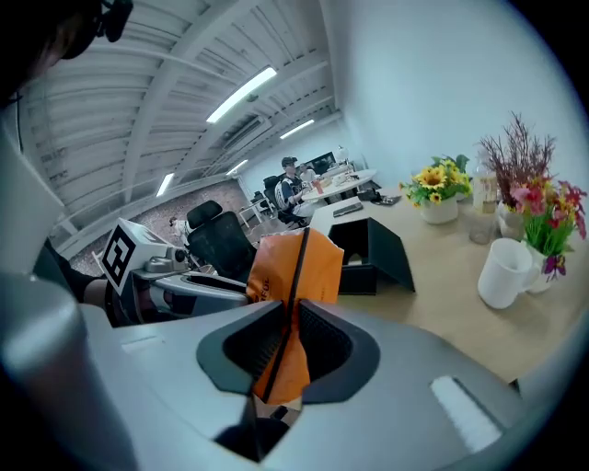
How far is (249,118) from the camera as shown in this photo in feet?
9.63

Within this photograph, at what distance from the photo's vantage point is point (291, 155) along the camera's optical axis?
4.64m

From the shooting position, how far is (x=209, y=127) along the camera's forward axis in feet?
8.02

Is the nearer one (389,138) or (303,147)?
(389,138)

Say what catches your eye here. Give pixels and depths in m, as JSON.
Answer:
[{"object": "container", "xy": [374, 254], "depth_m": 0.256}, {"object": "pack", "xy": [293, 276], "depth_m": 0.112}]

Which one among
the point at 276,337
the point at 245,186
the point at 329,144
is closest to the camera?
the point at 276,337

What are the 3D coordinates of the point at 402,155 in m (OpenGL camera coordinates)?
(1.371, 0.990, -1.345)

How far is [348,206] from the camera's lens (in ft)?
2.50

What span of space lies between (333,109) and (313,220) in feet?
16.90

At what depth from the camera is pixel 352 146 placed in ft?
13.36

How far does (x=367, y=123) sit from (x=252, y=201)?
4.55 m

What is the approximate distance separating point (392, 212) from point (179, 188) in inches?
223.94

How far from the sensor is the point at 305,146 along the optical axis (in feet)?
14.59

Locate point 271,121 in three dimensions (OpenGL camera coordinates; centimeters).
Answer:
(-67.7, 334.4, -347.2)

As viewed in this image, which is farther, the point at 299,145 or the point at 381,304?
the point at 299,145

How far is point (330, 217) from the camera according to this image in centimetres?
76.2

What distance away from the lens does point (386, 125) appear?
1360 millimetres

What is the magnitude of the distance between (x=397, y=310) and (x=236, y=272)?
1341 millimetres
